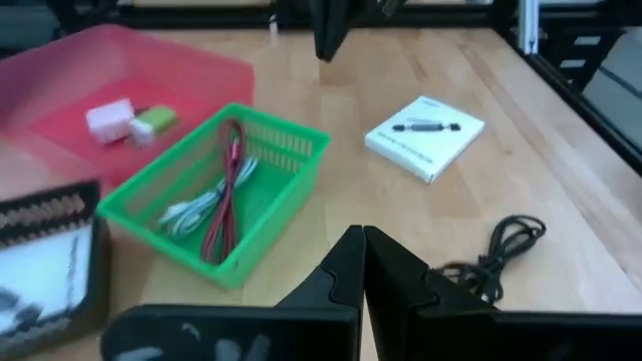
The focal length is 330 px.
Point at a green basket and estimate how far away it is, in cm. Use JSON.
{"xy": [286, 144], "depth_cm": 30.9}
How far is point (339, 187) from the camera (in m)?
0.318
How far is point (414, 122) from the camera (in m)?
0.366
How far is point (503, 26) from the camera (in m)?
0.598
